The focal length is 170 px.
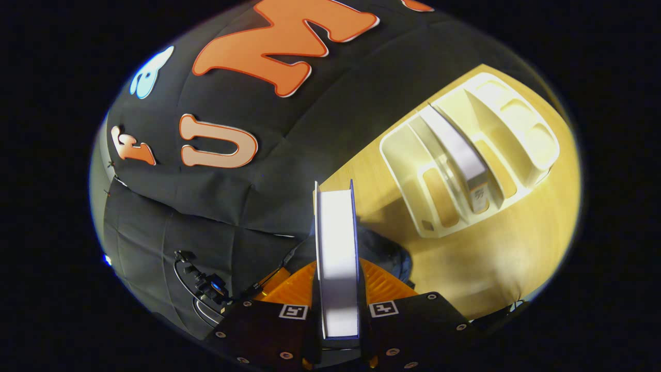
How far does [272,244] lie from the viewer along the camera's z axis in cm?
86.6

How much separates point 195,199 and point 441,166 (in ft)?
3.266

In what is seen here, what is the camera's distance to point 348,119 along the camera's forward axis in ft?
1.618

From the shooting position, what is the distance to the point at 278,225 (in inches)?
34.86

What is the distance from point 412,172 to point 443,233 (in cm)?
20.1

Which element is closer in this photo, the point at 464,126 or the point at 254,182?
the point at 464,126

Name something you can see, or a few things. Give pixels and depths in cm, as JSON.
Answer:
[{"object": "book", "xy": [336, 253], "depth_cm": 13.2}, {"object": "cream bookshelf", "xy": [467, 165], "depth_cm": 15.1}]

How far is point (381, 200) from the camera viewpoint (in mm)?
534

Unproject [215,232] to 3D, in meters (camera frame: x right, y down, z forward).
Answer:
(-0.577, 0.237, 0.654)

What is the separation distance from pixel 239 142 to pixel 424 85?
0.660 metres

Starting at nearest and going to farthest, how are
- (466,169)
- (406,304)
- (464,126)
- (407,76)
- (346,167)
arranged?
(406,304) → (466,169) → (464,126) → (407,76) → (346,167)

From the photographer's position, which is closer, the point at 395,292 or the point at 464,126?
the point at 395,292

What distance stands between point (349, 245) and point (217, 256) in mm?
915

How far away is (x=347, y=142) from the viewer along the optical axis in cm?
60.7

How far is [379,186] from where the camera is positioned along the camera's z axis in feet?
1.826

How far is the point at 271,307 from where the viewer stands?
0.064 metres

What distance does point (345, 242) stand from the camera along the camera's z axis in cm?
13.6

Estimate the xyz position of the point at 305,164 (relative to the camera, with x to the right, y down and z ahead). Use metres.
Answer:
(-0.107, -0.121, 0.679)
